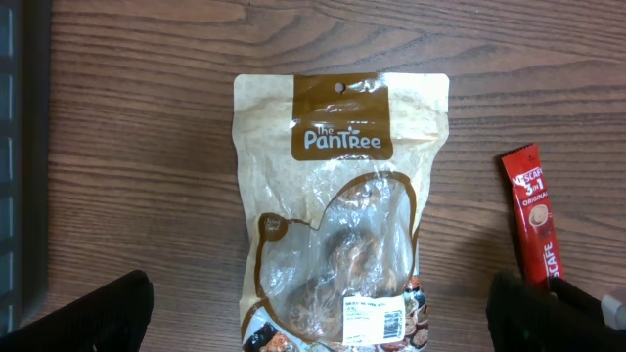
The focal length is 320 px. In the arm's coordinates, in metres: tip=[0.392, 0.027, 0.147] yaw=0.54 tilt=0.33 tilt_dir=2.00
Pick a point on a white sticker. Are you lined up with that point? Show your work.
White sticker: at (377, 315)
Where the gripper would land: (306, 200)
Offset right in the picture ≈ 0.054 m
Offset up in the picture ≈ -0.086 m
Picture right, in the arm's axes = (cos(yaw), sin(yaw)) = (cos(0.54), sin(0.54)) = (0.858, 0.514)
Picture up, in the arm's axes = (-sin(yaw), cos(yaw)) = (-0.514, 0.858)
Move = offset right × picture right + offset up × picture up = 0.054 × (0.858, 0.514) + (-0.086) × (-0.514, 0.858) = (0.091, -0.046) m
New position = tip + move = (0.392, 0.027) + (0.091, -0.046) = (0.483, -0.019) m
Distance to move = √(0.091² + (-0.046)²) = 0.102 m
Lined up (within 0.02 m)? 0.102 ≥ 0.02, so no
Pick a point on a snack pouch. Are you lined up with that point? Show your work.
Snack pouch: at (336, 215)
Where the gripper would land: (306, 200)
Offset right in the picture ≈ 0.022 m
Offset up in the picture ≈ -0.010 m
Picture right, in the arm's axes = (cos(yaw), sin(yaw)) = (cos(0.54), sin(0.54)) = (0.858, 0.514)
Picture up, in the arm's axes = (-sin(yaw), cos(yaw)) = (-0.514, 0.858)
Move = offset right × picture right + offset up × picture up = 0.022 × (0.858, 0.514) + (-0.010) × (-0.514, 0.858) = (0.024, 0.003) m
New position = tip + move = (0.392, 0.027) + (0.024, 0.003) = (0.416, 0.030) m
Distance to move = √(0.024² + 0.003²) = 0.024 m
Lined up (within 0.02 m)? 0.024 ≥ 0.02, so no
